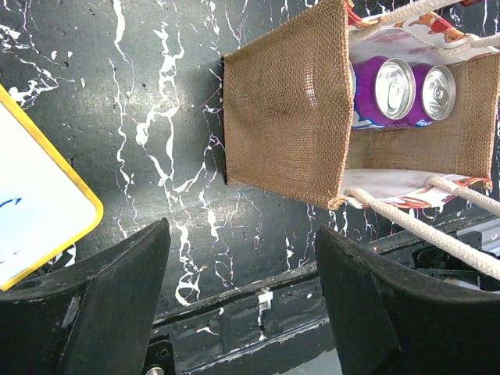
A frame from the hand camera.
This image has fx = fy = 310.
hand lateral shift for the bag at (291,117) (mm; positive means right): 37
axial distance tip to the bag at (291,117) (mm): 114
